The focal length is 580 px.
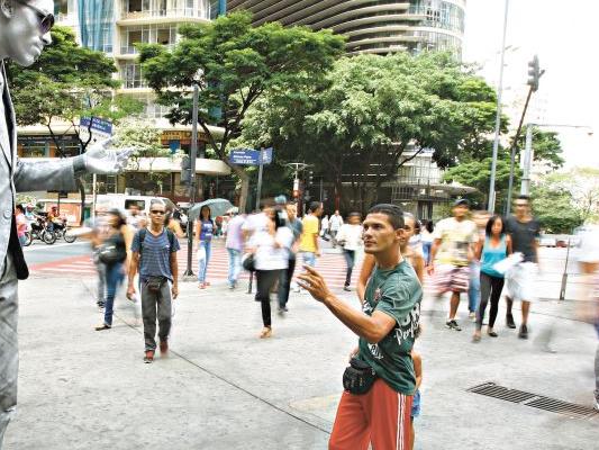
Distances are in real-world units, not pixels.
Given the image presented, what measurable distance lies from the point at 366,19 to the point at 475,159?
29.9m

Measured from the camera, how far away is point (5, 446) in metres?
3.38

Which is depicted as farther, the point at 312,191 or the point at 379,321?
the point at 312,191

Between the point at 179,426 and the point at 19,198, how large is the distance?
102ft

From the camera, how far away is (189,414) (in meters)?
4.07

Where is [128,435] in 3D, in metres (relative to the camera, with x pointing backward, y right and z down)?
(-3.62, -1.09, 1.35)

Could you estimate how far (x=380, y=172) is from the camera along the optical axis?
35.4 metres

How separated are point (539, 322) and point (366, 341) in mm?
6568

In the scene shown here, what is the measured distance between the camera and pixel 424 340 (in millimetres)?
6886

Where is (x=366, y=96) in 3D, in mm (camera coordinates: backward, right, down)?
(-29982, 3425, -6596)

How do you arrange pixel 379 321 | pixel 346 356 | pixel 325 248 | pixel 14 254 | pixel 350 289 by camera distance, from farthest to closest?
pixel 325 248
pixel 350 289
pixel 346 356
pixel 379 321
pixel 14 254

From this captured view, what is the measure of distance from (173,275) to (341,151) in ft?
91.1

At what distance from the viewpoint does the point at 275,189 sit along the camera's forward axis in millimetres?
37438

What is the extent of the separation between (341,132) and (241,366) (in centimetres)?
2495

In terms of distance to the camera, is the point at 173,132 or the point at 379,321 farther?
the point at 173,132

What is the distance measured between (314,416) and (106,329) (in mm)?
3633

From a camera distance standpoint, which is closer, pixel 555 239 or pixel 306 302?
pixel 306 302

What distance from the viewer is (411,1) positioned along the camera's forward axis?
6073cm

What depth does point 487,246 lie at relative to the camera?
24.1 feet

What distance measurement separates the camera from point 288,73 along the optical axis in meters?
26.0

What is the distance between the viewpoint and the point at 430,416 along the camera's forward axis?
431cm

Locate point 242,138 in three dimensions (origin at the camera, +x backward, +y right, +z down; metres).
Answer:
(-32.13, -3.21, -4.81)

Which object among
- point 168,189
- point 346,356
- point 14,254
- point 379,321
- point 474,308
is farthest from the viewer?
point 168,189
